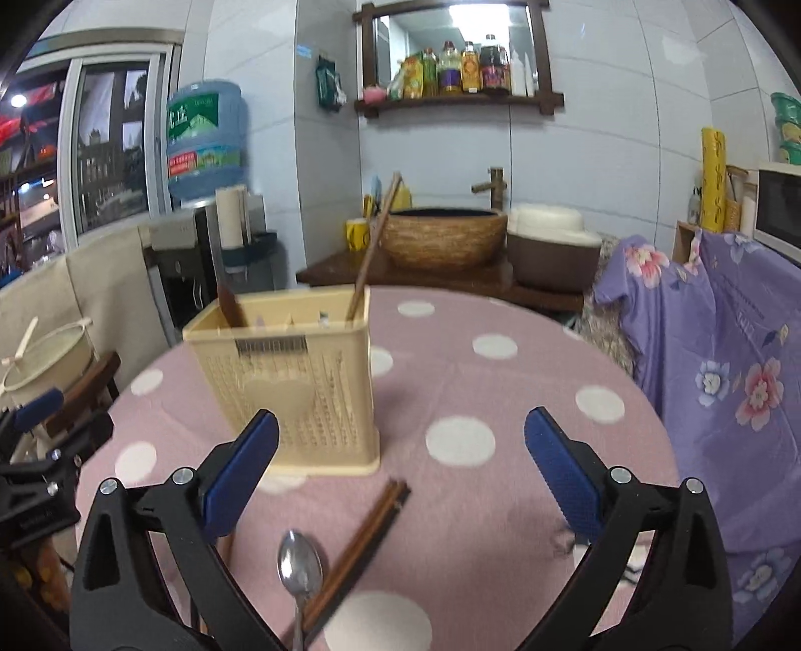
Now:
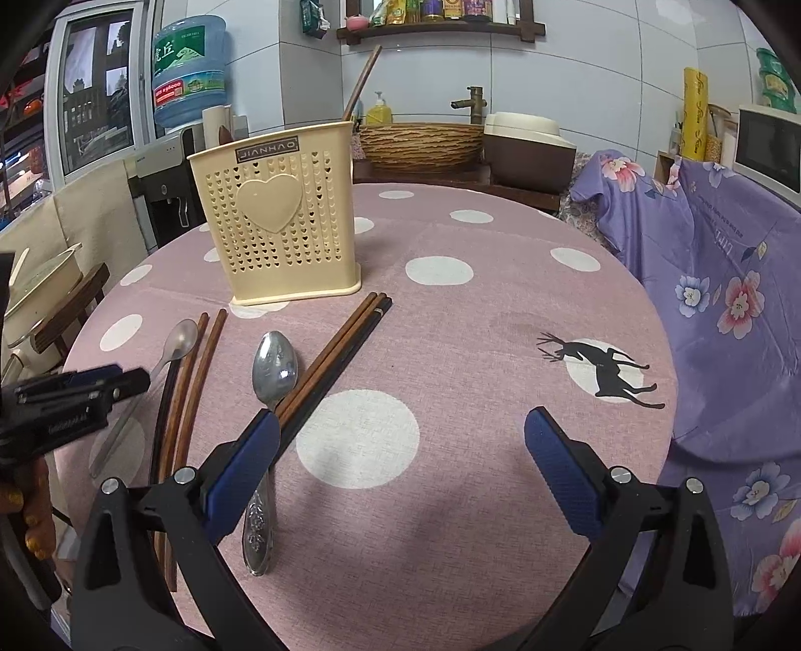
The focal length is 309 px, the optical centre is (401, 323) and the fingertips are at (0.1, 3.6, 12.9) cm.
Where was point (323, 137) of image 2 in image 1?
[336, 341]
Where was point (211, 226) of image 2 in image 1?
[217, 398]
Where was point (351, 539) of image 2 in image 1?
out of view
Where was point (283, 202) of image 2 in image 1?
[293, 401]
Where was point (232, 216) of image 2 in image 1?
[238, 397]
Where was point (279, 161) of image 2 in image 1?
[285, 357]
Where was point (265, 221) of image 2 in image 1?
[276, 411]
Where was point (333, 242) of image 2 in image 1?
[350, 430]
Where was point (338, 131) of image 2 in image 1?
[352, 337]
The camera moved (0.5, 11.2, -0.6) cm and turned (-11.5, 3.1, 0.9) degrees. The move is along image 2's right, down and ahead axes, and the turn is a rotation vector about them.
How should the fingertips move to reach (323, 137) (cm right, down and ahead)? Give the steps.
Same point in image 1: (336, 341)
Lens distortion: too large to triangulate
Estimated depth ≈ 19.5 cm
Right of the camera ≈ -5.8 cm
Down from the camera ≈ -13.9 cm
From the fingertips = (right, down, depth) − fingertips = (-5.8, -13.9, 19.5) − (0.1, 3.6, 12.9) = (-5.9, -17.5, 6.6) cm
Is that point where the fingertips would close? no
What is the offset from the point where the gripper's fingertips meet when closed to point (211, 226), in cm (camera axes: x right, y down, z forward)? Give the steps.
Same point in image 1: (217, 398)
Lens distortion: too large to triangulate
Estimated depth ≈ 22.4 cm
Right of the camera ≈ -16.7 cm
Down from the camera ≈ -8.5 cm
From the fingertips = (right, down, depth) − fingertips = (-16.7, -8.5, 22.4) − (0.1, 3.6, 12.9) = (-16.8, -12.1, 9.5) cm
Is that point where the fingertips would close? no
